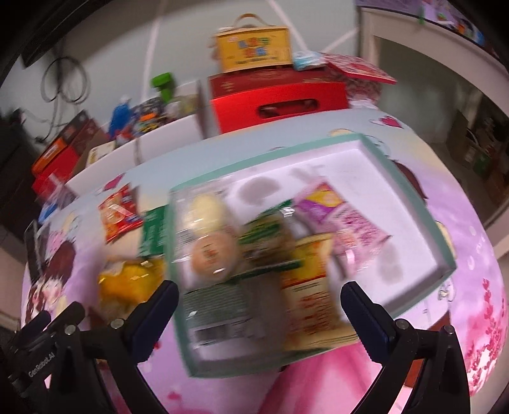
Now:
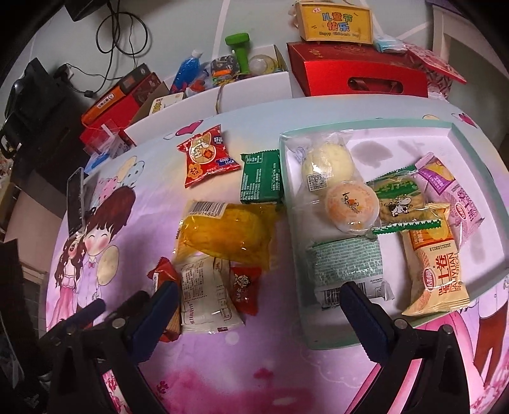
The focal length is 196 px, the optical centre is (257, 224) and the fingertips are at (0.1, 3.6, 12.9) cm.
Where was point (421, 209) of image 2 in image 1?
[282, 251]
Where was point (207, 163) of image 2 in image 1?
[118, 222]
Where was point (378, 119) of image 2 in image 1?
[270, 152]
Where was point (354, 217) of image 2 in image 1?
[211, 268]
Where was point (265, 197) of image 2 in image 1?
[154, 252]
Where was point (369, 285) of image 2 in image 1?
[230, 327]
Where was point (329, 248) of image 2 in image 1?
[197, 295]
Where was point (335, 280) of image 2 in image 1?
[202, 323]
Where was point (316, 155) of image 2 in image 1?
[189, 210]
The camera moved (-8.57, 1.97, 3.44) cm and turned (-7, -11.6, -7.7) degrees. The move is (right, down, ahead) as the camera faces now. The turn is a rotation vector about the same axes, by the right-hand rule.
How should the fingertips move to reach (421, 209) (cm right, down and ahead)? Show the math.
Match in image 1: (282, 251)
Lens distortion: too large to triangulate
Depth ≈ 12.2 cm
Right of the camera ≈ 13.7 cm
Down from the camera ≈ -1.3 cm
From the fingertips = (right, down, depth) - fingertips = (13.7, -1.3, 12.2) - (0.1, 3.6, 12.9) = (13.6, -4.9, -0.7) cm
Between the fingers? no
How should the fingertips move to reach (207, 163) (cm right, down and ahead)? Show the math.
Match in image 1: (118, 222)
Lens distortion: too large to triangulate
Depth ≈ 23.8 cm
Right of the camera ≈ -6.5 cm
Down from the camera ≈ -7.9 cm
From the fingertips = (right, down, depth) - fingertips = (-6.5, -7.9, 23.8) - (0.1, 3.6, 12.9) = (-6.6, -11.5, 10.9) cm
Between the fingers? no
